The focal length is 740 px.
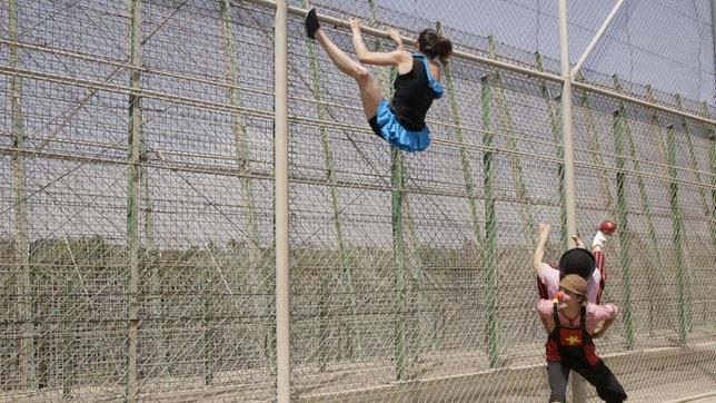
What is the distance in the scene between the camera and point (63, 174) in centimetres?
440

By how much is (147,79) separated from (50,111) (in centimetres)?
56

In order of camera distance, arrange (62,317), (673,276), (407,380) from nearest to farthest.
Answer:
(62,317) < (407,380) < (673,276)

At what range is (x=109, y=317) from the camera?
425 cm

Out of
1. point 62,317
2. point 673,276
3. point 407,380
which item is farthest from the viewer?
point 673,276

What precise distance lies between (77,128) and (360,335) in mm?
2220

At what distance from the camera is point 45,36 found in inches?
163

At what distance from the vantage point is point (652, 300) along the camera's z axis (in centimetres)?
720

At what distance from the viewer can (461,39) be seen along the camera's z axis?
5.80 m

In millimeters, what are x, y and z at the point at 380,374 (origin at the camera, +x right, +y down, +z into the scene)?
(157, 1189, 5070)

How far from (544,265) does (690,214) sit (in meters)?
3.43

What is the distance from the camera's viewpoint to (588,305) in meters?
4.63

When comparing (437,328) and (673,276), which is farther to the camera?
(673,276)

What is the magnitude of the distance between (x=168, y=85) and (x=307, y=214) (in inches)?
44.7

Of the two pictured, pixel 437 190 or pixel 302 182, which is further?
pixel 437 190

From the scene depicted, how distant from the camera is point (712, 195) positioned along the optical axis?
798 cm

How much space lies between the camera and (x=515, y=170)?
18.9 ft

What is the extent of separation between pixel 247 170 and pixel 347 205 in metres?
0.73

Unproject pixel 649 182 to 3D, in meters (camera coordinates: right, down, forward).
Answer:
(2.77, -0.18, 7.00)

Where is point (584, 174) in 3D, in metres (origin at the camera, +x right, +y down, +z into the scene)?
(1.92, -0.23, 6.26)

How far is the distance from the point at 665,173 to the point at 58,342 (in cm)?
566

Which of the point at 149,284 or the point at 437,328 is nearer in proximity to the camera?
the point at 149,284

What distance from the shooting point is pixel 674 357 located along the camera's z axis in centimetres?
754
